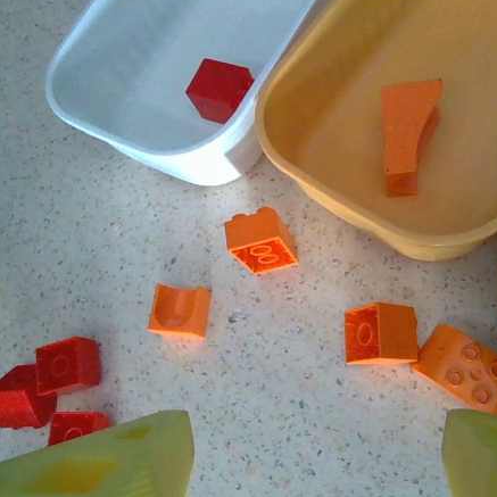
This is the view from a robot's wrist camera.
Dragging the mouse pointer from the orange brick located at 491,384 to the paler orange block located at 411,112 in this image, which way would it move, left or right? left
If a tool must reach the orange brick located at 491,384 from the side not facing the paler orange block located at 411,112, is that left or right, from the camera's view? right
